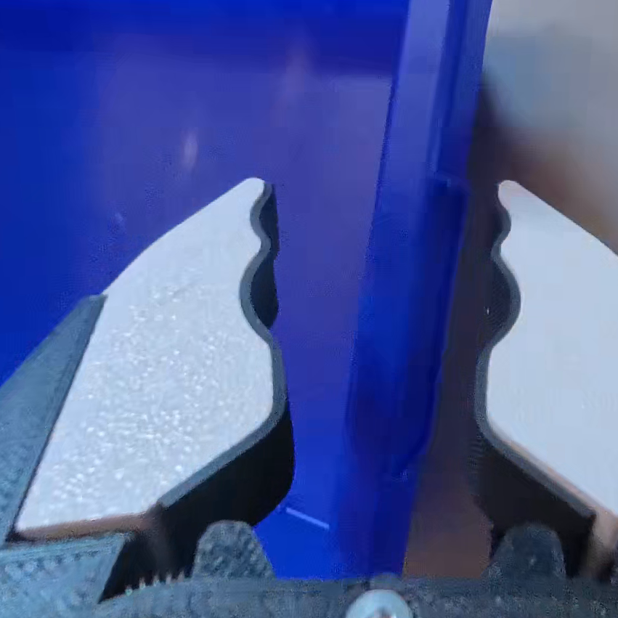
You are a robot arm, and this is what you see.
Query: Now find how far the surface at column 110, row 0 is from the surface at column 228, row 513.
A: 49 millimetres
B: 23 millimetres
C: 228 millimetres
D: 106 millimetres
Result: C
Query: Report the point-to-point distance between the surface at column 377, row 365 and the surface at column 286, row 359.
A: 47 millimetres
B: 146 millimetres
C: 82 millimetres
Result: C
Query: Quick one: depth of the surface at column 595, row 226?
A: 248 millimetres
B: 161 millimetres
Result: B
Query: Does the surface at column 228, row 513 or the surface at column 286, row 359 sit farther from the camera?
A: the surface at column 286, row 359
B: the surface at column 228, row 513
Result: A
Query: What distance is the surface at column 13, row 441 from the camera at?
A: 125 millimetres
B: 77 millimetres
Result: B
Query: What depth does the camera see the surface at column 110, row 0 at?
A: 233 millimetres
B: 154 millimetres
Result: A
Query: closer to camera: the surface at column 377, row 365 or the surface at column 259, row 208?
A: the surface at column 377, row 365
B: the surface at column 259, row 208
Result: B
